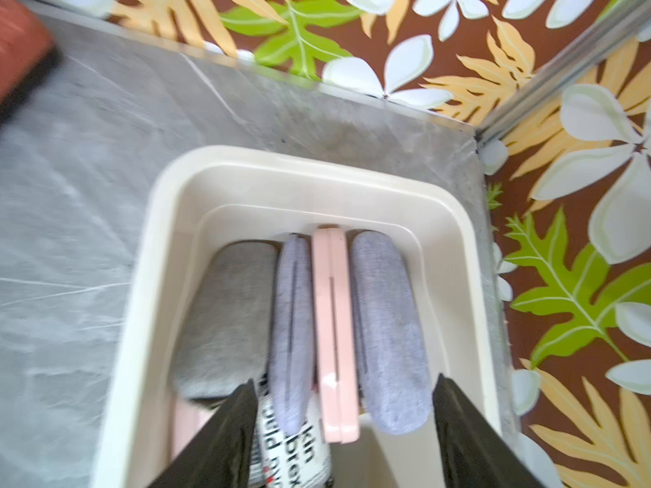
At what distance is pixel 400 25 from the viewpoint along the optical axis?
37.1 centimetres

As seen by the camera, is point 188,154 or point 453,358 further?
point 453,358

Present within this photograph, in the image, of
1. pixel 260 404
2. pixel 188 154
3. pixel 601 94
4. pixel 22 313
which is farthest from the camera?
pixel 601 94

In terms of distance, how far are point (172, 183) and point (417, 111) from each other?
0.463m

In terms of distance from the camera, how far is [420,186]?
0.701 feet

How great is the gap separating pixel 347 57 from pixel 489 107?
285 millimetres

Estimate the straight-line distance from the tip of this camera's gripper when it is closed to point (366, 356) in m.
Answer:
0.126

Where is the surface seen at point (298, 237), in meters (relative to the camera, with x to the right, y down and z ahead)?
(-0.026, -0.006, 0.269)

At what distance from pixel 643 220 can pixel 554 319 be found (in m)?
0.161

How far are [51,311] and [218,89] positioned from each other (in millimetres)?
305

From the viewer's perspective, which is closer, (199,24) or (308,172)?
(308,172)

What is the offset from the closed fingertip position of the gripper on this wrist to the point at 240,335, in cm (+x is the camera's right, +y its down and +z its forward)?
(-6.0, 0.6, 8.8)

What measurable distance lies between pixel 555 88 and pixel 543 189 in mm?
146

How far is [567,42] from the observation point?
0.376 m

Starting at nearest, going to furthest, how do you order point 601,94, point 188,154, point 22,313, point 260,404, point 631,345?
point 188,154, point 260,404, point 22,313, point 631,345, point 601,94

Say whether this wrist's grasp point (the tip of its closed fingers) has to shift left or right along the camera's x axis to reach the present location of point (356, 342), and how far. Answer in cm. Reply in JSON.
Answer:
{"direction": "right", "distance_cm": 2.1}

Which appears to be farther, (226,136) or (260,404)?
(226,136)

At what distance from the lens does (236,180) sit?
19.1 cm

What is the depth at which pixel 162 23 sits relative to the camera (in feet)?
1.269

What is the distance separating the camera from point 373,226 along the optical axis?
25.9 centimetres

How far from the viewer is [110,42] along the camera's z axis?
1.181 feet

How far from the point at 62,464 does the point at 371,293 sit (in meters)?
0.307

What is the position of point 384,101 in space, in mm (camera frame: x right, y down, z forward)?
(106, -235, 480)

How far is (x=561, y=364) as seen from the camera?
377 millimetres

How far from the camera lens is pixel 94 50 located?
35.1 cm

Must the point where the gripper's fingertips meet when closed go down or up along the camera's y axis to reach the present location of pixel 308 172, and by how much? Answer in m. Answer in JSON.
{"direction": "up", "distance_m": 0.096}

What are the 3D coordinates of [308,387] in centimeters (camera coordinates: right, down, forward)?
(-1.2, 9.7, 19.9)
